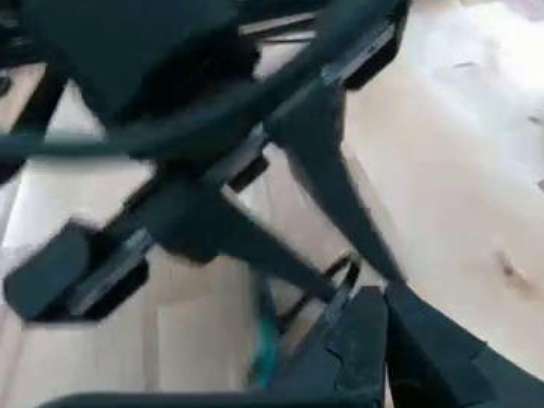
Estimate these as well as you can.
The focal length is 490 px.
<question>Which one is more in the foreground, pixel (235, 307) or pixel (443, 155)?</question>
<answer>Should be pixel (235, 307).</answer>
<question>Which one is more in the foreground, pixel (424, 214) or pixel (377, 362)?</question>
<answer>Should be pixel (377, 362).</answer>
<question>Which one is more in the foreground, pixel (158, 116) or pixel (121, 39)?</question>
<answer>Should be pixel (121, 39).</answer>
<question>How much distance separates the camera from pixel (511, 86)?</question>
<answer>356 mm or so.</answer>
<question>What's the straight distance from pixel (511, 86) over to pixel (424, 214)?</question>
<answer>Best guess: 163 mm.</answer>
